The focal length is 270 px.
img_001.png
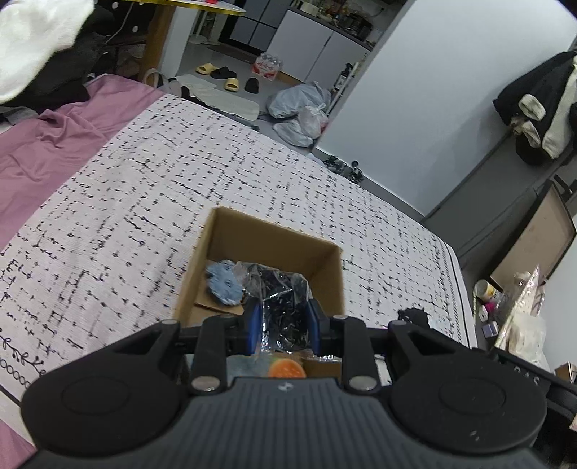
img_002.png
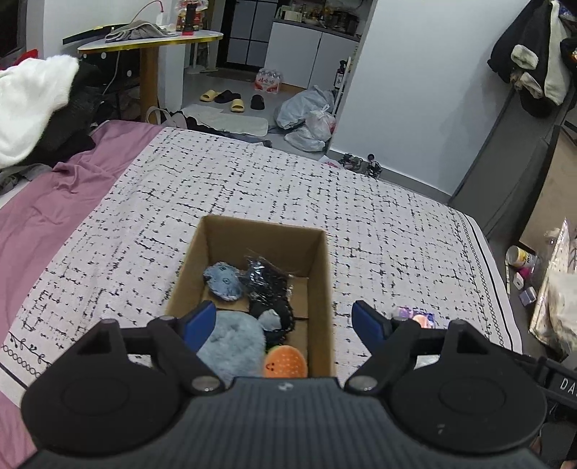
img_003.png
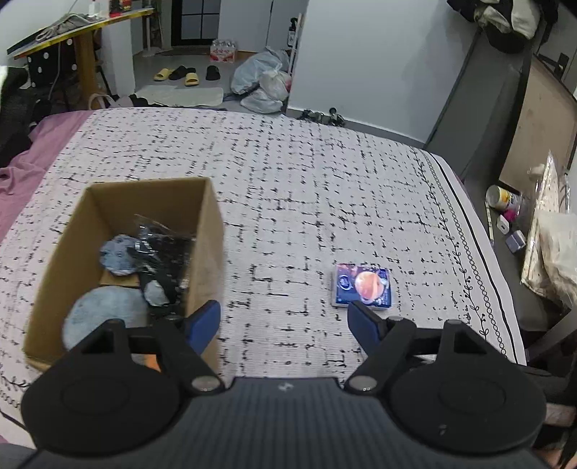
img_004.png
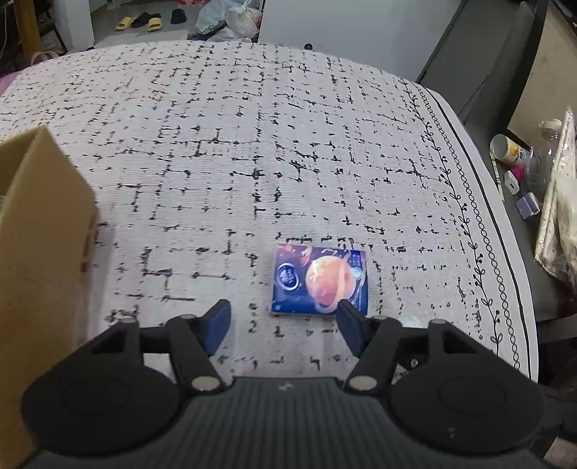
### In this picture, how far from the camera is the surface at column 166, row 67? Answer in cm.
30.4

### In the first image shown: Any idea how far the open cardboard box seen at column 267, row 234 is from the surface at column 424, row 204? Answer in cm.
167.9

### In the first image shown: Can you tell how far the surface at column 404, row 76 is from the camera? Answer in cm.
112.6

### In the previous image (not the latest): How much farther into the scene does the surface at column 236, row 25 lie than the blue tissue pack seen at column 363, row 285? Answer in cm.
156.3

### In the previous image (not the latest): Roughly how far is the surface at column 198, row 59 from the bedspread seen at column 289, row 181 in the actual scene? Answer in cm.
243.8

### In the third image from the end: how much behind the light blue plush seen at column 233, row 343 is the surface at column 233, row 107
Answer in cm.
159.3

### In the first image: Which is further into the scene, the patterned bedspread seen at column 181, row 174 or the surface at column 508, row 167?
surface at column 508, row 167

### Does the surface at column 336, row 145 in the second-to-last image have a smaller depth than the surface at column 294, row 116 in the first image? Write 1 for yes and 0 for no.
1

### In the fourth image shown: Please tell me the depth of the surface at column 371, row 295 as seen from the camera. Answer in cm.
21.1

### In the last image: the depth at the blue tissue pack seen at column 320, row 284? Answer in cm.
18.7

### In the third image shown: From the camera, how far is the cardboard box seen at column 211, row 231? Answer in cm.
23.9

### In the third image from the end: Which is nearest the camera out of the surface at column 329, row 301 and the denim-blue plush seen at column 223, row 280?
surface at column 329, row 301

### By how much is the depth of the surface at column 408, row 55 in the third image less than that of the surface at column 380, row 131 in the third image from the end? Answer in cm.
33.8

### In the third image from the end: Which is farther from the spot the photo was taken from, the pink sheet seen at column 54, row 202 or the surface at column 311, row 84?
surface at column 311, row 84

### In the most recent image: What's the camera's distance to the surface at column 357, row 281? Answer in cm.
19.2

